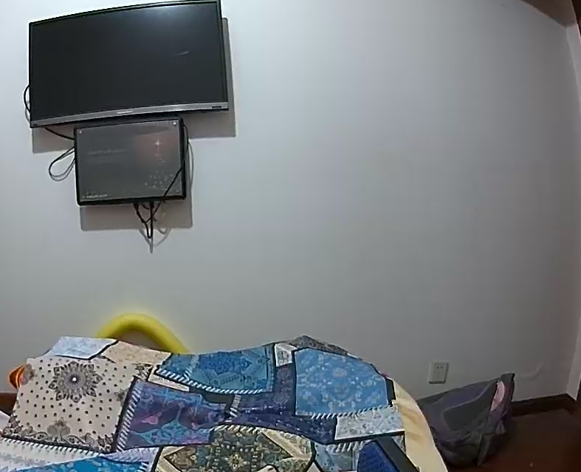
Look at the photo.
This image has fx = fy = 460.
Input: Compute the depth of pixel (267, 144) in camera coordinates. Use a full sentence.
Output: The distance between the lens and pixel (267, 144) is 1.67 meters.
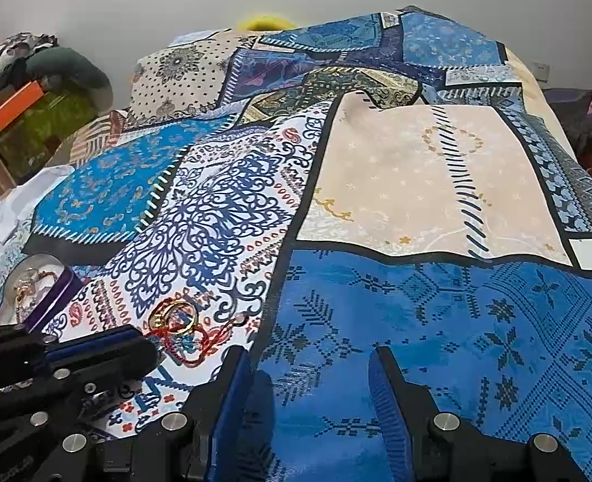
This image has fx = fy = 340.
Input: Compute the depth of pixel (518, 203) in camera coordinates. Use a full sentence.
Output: The distance between the lens and pixel (518, 203) is 0.19 meters.
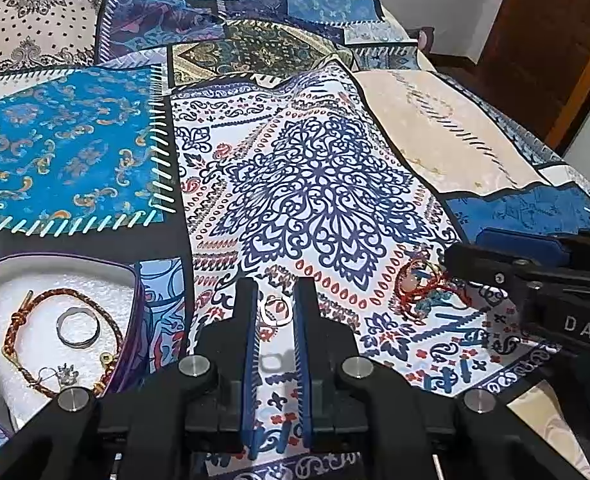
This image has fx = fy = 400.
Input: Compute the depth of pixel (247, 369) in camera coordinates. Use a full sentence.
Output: The distance between the lens and pixel (247, 369) is 0.09 meters.
